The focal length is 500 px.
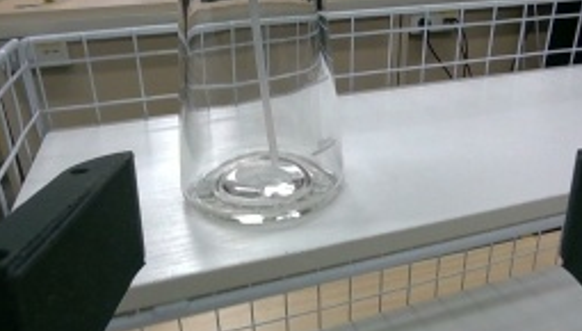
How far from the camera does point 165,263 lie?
16.1 centimetres

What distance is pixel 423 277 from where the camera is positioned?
0.451 metres

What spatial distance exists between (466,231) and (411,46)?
1469 mm

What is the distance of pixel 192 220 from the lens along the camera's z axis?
18.3 centimetres

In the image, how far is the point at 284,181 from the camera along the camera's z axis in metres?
0.173

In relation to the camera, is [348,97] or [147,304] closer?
[147,304]

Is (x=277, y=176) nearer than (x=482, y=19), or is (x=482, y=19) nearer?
(x=277, y=176)

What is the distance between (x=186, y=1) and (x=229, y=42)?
0.85 inches

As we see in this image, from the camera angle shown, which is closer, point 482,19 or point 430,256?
point 430,256

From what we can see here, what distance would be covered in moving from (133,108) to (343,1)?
686 mm

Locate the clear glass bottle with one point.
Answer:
[256, 58]

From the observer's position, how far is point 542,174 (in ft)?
0.660

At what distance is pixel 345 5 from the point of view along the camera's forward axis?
141.8cm

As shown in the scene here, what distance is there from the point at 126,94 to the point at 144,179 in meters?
1.310

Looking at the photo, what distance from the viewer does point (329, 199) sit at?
0.186 metres

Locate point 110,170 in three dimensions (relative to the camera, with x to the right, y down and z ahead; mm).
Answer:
(-32, 1, 90)

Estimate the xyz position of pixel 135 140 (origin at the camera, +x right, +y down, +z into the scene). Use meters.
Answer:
(-0.079, -0.013, 0.257)

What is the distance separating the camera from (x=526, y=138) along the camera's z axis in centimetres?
23.6
